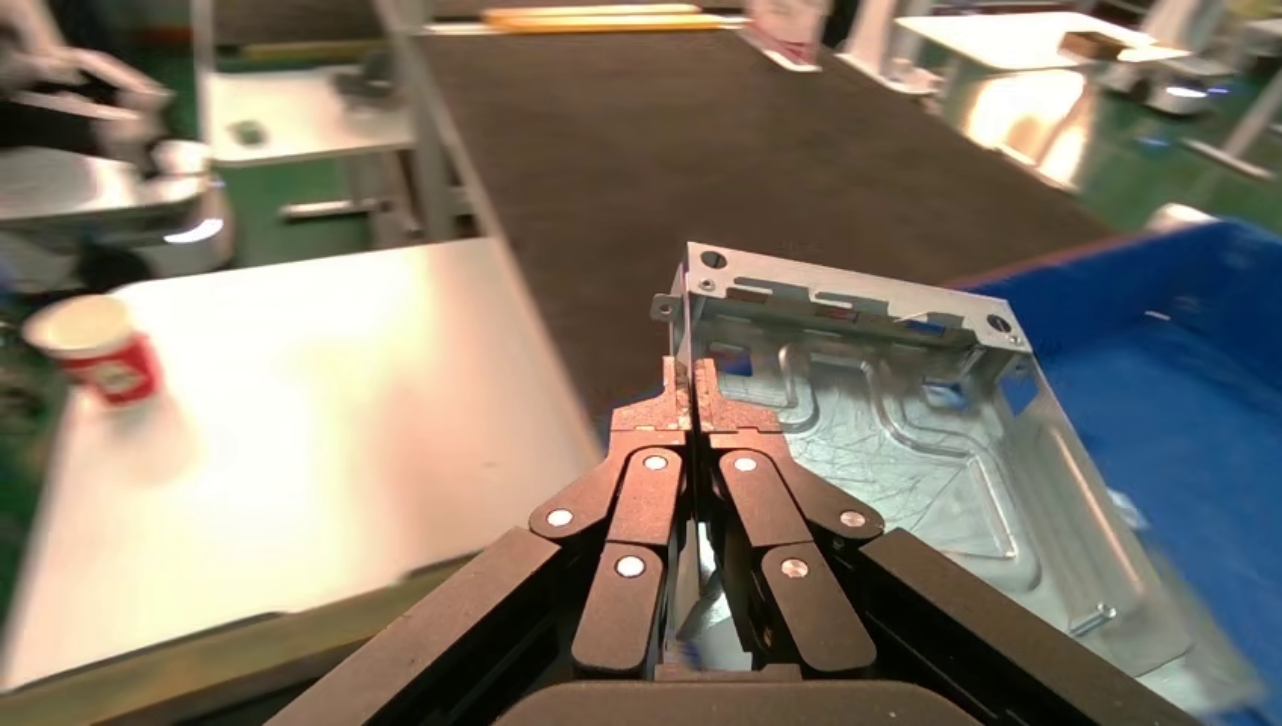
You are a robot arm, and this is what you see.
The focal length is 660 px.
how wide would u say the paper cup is 8.4 centimeters
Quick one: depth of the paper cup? 66.7 centimeters
